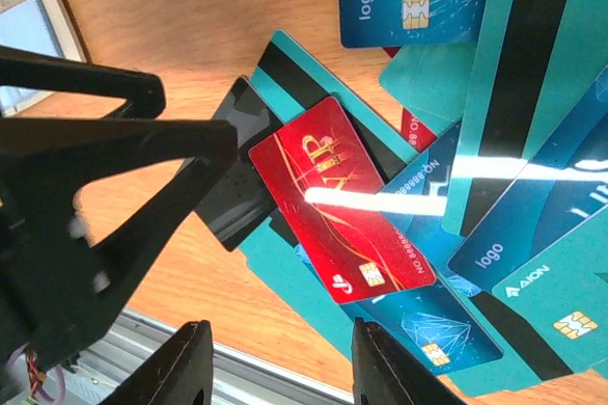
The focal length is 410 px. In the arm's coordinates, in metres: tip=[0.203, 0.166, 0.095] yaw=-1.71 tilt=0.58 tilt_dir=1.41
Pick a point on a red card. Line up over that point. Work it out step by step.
Red card: pixel (361, 257)
Spot straight below the gripper: (400, 206)
Offset right in the image ≈ -0.015 m
Offset up in the image ≈ -0.029 m
Image right, in the arm's axes = (cos(yaw), sin(yaw)) = (cos(-1.71), sin(-1.71)) = (-0.139, -0.990)
Image up, in the arm's axes = (-sin(yaw), cos(yaw)) = (0.990, -0.139)
Move = offset right · image right + offset up · image up = -0.015 · (-0.139, -0.990) + (-0.029) · (0.990, -0.139) = (-0.027, 0.019) m
Goal = tip + move = (0.203, 0.166) + (-0.027, 0.019) = (0.176, 0.185) m
Length of the move = √((-0.027)² + 0.019²) = 0.033 m
Lined up already (within 0.02 m)? 0.033 ≥ 0.02, so no
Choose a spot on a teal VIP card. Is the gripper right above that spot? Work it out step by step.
Teal VIP card: pixel (536, 62)
Spot straight below the gripper: (400, 206)
Offset right in the image ≈ 0.033 m
Offset up in the image ≈ 0.057 m
Image right, in the arm's axes = (cos(yaw), sin(yaw)) = (cos(-1.71), sin(-1.71)) = (-0.139, -0.990)
Image up, in the arm's axes = (-sin(yaw), cos(yaw)) = (0.990, -0.139)
Move = offset right · image right + offset up · image up = 0.033 · (-0.139, -0.990) + 0.057 · (0.990, -0.139) = (0.052, -0.041) m
Goal = tip + move = (0.203, 0.166) + (0.052, -0.041) = (0.255, 0.125) m
Length of the move = √(0.052² + (-0.041)²) = 0.066 m
Lined up (within 0.02 m)? 0.066 ≥ 0.02, so no
